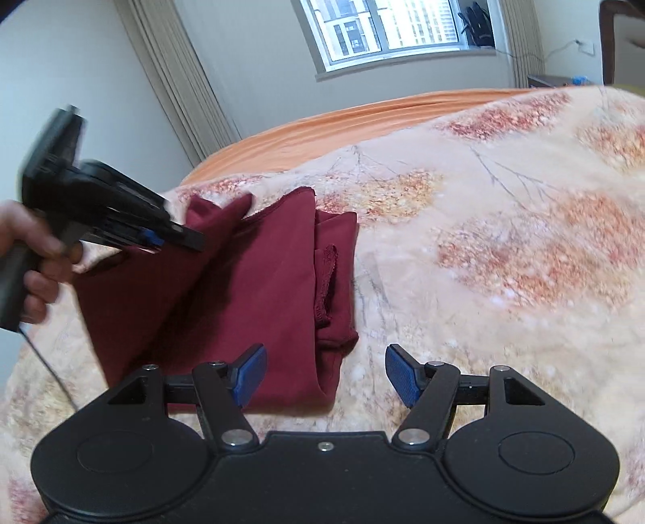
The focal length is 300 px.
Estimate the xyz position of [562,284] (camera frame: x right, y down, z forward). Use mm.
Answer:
(211, 7, 211)

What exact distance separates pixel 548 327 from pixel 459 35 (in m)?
3.07

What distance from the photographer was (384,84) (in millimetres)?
1963

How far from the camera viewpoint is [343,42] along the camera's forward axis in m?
2.07

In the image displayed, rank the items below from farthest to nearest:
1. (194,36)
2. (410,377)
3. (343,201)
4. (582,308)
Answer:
(194,36), (343,201), (582,308), (410,377)

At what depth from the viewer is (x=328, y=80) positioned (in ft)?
6.55

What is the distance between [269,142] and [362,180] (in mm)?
847

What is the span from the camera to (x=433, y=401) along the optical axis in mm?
71

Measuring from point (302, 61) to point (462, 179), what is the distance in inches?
87.10

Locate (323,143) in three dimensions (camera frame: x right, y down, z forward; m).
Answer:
(-0.014, -0.441, 0.926)

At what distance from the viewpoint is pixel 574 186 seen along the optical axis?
271mm

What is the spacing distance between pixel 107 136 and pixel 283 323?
7.128 feet

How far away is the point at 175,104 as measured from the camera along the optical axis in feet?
6.62

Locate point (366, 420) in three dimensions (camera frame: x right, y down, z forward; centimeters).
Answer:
(2.7, 10.1, 19.4)

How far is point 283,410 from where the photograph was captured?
21.8 centimetres

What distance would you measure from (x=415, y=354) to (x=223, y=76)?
257.4 centimetres

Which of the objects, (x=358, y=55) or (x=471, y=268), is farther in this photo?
(x=358, y=55)

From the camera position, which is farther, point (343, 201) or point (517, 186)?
point (343, 201)

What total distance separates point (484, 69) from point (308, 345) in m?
2.56

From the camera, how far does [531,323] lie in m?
0.20

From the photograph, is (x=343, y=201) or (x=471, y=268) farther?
(x=343, y=201)

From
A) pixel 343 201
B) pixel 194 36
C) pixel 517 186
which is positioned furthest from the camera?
pixel 194 36

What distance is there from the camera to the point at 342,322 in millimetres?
251
